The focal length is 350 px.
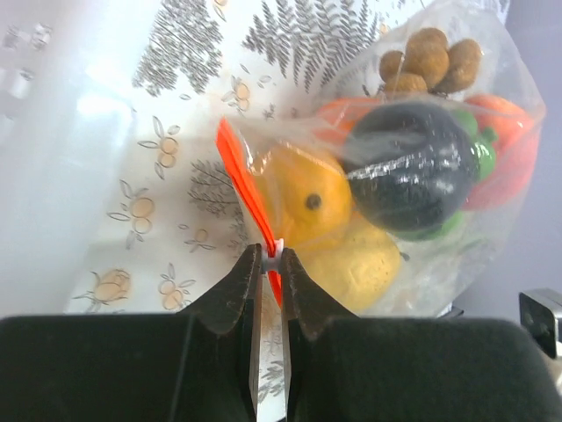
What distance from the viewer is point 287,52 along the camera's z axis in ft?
0.775

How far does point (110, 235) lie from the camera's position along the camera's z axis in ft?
0.573

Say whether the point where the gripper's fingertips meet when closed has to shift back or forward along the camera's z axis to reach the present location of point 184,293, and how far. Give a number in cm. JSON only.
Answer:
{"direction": "forward", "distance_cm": 6.4}

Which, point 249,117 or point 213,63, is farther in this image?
point 249,117

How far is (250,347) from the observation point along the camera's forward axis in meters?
0.094

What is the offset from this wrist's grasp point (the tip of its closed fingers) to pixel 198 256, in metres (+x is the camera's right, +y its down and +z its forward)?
(-0.046, 0.008, 0.066)

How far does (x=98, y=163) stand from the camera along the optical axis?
0.067m

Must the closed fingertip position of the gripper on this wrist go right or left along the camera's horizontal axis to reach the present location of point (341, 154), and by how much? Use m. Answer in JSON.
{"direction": "right", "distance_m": 0.034}

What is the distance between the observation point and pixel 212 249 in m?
0.222

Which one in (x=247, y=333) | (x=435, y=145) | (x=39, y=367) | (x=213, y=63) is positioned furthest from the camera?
(x=213, y=63)

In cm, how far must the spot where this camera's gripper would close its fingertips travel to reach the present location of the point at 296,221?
2.3

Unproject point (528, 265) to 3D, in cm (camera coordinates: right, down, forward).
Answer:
(42.7, 8.5, 57.2)

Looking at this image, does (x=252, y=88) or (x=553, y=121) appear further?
(x=553, y=121)

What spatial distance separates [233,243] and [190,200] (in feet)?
0.150

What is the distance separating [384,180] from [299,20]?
148 millimetres

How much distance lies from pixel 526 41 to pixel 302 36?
21.00 inches

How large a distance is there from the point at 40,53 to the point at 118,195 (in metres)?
0.118

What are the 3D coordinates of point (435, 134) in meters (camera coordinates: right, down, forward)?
(0.074, -0.037, 0.157)

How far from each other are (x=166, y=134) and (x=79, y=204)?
0.129m

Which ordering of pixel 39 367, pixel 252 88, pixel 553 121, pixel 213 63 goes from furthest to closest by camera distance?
pixel 553 121 > pixel 252 88 > pixel 213 63 > pixel 39 367

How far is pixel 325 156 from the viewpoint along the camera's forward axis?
16.2 centimetres

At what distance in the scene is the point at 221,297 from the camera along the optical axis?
9.0cm

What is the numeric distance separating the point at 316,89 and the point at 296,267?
187 millimetres

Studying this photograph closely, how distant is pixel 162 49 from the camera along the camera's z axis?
0.176m

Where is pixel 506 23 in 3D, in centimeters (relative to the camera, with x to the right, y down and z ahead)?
(39.5, -32.5, 58.0)

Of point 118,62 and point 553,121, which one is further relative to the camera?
point 553,121

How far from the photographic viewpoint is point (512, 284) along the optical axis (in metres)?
0.589
